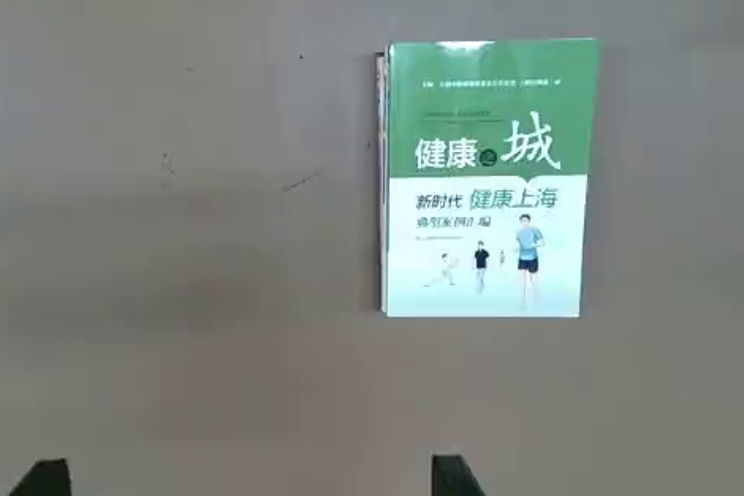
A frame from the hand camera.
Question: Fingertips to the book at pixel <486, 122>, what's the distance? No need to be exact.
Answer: 43 cm

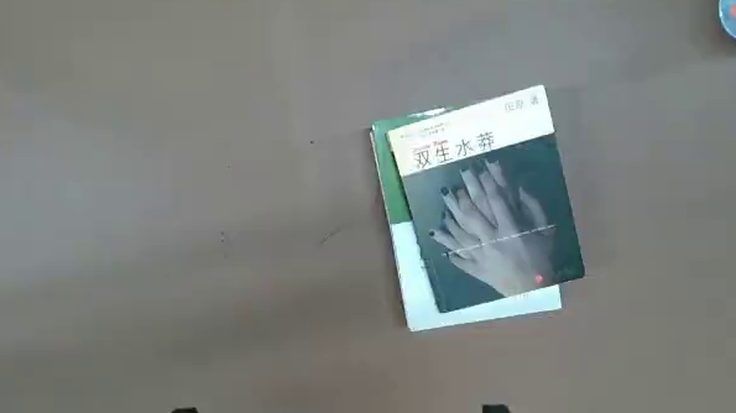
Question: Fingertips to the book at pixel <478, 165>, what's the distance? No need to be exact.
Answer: 39 cm

